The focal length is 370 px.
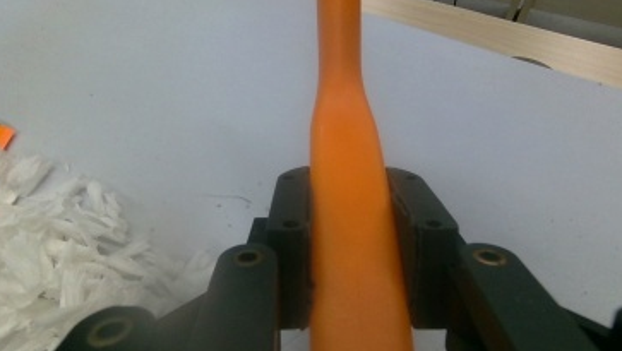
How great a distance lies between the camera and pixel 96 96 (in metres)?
0.26

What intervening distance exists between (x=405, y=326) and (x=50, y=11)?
41.2 cm

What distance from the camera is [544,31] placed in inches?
13.80

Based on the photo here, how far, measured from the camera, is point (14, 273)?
5.77 inches

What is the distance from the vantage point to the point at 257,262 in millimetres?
69

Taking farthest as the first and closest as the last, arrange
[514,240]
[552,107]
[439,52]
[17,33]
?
[17,33]
[439,52]
[552,107]
[514,240]

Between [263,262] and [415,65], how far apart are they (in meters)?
0.24

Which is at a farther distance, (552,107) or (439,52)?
(439,52)

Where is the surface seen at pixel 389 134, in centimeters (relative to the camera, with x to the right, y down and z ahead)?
(4.9, -2.5, 23.0)

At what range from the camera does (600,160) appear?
21.3cm

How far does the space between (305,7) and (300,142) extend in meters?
0.17

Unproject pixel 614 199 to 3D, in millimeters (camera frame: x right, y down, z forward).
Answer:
(162, 13, 196)

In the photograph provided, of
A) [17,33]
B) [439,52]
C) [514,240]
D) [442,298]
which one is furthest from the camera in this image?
[17,33]

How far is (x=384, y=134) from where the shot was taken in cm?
23.0

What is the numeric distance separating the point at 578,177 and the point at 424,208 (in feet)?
0.57

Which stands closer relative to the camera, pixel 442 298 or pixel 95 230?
pixel 442 298

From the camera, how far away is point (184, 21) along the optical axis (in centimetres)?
32.3

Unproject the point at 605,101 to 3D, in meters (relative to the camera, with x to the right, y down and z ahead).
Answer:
(0.199, -0.050, 0.247)

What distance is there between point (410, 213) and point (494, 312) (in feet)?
0.10

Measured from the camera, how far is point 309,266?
0.08 m

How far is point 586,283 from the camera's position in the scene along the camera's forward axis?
16.6cm

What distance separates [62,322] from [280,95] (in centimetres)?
17.5

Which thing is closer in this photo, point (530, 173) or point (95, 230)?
point (95, 230)
